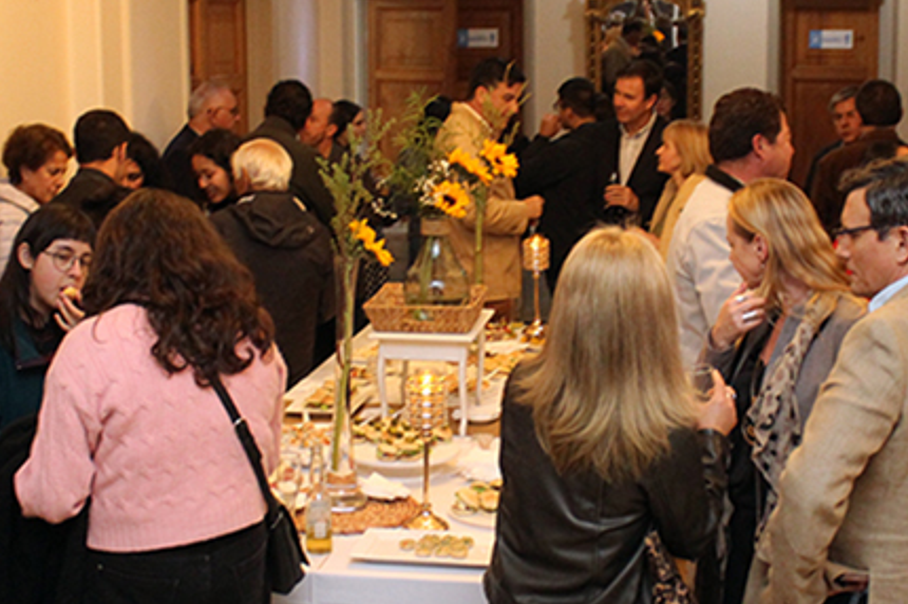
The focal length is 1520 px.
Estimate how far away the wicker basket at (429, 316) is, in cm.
419.9
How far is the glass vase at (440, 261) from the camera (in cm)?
423.8
